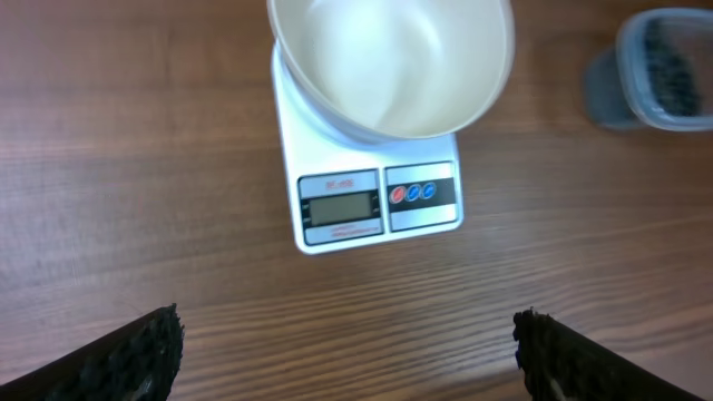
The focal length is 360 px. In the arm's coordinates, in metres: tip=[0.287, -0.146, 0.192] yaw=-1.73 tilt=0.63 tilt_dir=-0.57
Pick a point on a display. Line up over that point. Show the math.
Display: at (332, 209)
Going straight down, the gripper lands at: (284, 269)
Offset right in the image ~ 0.035 m
Offset up in the image ~ 0.048 m
Image right, in the arm's axes = (cos(yaw), sin(yaw)) = (cos(-1.73), sin(-1.73)) = (-0.159, -0.987)
Image up, in the arm's axes = (-sin(yaw), cos(yaw)) = (0.987, -0.159)
Move = offset right * image right + offset up * image up = 0.035 * (-0.159, -0.987) + 0.048 * (0.987, -0.159) = (0.042, -0.042) m
Target = tip + move = (0.287, -0.146) + (0.042, -0.042) = (0.329, -0.188) m
Length of the move = sqrt(0.042**2 + (-0.042)**2) = 0.059 m
Lined up already (within 0.02 m)? 0.059 >= 0.02, so no
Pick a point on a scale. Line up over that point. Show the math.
Scale: at (374, 193)
Going straight down, the gripper lands at: (284, 269)
Offset right in the image ~ 0.070 m
Offset up in the image ~ 0.063 m
Image right, in the arm's axes = (cos(yaw), sin(yaw)) = (cos(-1.73), sin(-1.73)) = (-0.159, -0.987)
Image up, in the arm's axes = (-sin(yaw), cos(yaw)) = (0.987, -0.159)
Move = offset right * image right + offset up * image up = 0.070 * (-0.159, -0.987) + 0.063 * (0.987, -0.159) = (0.051, -0.079) m
Target = tip + move = (0.287, -0.146) + (0.051, -0.079) = (0.338, -0.225) m
Length of the move = sqrt(0.051**2 + (-0.079)**2) = 0.094 m
Lined up already (within 0.02 m)? 0.094 >= 0.02, so no
